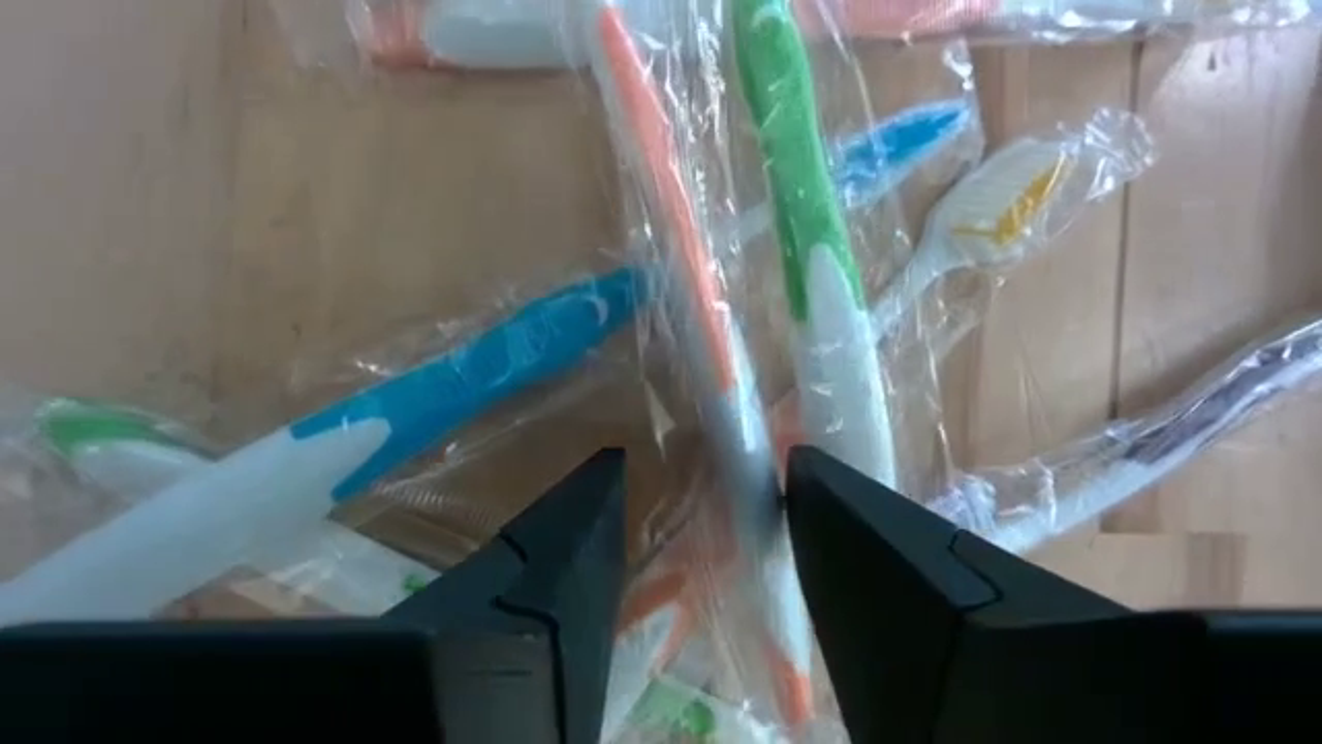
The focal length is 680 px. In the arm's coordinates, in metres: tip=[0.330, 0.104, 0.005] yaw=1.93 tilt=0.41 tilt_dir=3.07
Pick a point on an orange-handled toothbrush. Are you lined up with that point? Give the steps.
Orange-handled toothbrush: pixel (742, 422)
Going straight down, the gripper lands at: (722, 479)
Error right in the image: about 0.003 m
Error up in the image: about 0.010 m
Image right, in the arm's axes = (cos(yaw), sin(yaw)) = (cos(1.93), sin(1.93)) = (-0.352, 0.936)
Image up, in the arm's axes = (-sin(yaw), cos(yaw)) = (-0.936, -0.352)
Move = error right * image right + error up * image up = 0.003 * (-0.352, 0.936) + 0.010 * (-0.936, -0.352) = (-0.010, -0.001) m
Target = tip + move = (0.330, 0.104) + (-0.010, -0.001) = (0.320, 0.103) m
Distance to move = sqrt((-0.010)^2 + (-0.001)^2) = 0.010 m
Lined up (within 0.02 m)? 0.010 < 0.02, so yes
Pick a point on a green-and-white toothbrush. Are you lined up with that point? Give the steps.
Green-and-white toothbrush: pixel (806, 249)
Going straight down, the gripper lands at: (722, 479)
Error right in the image: about 0.014 m
Error up in the image: about 0.038 m
Image right, in the arm's axes = (cos(yaw), sin(yaw)) = (cos(1.93), sin(1.93)) = (-0.352, 0.936)
Image up, in the arm's axes = (-sin(yaw), cos(yaw)) = (-0.936, -0.352)
Move = error right * image right + error up * image up = 0.014 * (-0.352, 0.936) + 0.038 * (-0.936, -0.352) = (-0.040, 0.000) m
Target = tip + move = (0.330, 0.104) + (-0.040, 0.000) = (0.290, 0.104) m
Distance to move = sqrt((-0.040)^2 + 0.000^2) = 0.040 m
Lined up (within 0.02 m)? 0.040 >= 0.02, so no
